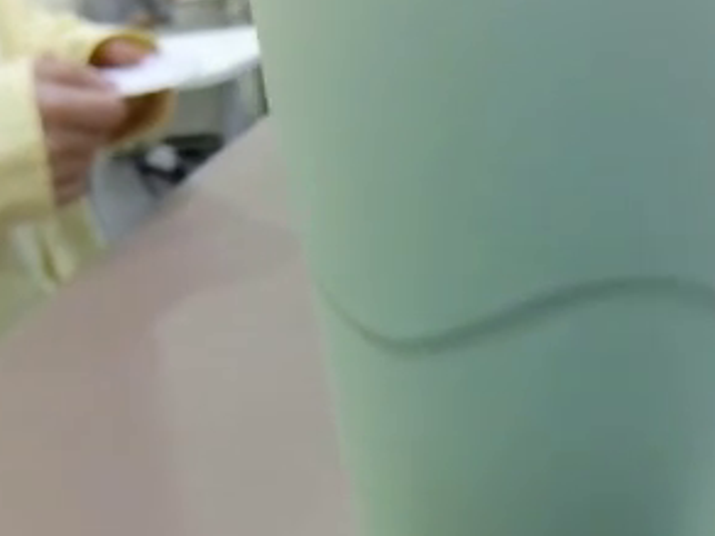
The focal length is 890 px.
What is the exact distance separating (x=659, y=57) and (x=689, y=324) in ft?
0.108

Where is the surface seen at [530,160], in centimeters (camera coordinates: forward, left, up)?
(9.0, -1.7, 1.1)

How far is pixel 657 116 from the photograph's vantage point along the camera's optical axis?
87 mm

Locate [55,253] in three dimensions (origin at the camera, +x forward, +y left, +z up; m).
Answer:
(0.636, 0.222, 0.013)

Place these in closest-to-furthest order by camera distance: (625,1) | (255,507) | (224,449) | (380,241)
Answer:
(625,1) → (380,241) → (255,507) → (224,449)

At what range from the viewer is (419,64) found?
89mm

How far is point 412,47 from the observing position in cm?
8.9

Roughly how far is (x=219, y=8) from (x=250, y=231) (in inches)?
141.75

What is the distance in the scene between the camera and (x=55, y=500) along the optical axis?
27.3 centimetres

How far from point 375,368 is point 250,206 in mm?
440

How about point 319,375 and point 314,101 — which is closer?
point 314,101

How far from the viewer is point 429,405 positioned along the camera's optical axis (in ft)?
0.366

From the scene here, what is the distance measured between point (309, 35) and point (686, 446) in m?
0.070

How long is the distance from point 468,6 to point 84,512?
229mm

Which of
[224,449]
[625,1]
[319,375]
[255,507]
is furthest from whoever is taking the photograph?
[319,375]

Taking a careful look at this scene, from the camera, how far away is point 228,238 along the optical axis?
0.491 m

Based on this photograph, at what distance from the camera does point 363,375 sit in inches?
4.65

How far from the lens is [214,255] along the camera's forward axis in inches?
18.52

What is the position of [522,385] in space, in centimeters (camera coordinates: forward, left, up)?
(10.4, -1.9, -1.4)

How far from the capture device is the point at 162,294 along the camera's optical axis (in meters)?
0.428

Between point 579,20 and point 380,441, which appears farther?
point 380,441

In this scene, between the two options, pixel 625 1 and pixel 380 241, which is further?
pixel 380 241

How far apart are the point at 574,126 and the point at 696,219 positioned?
19mm
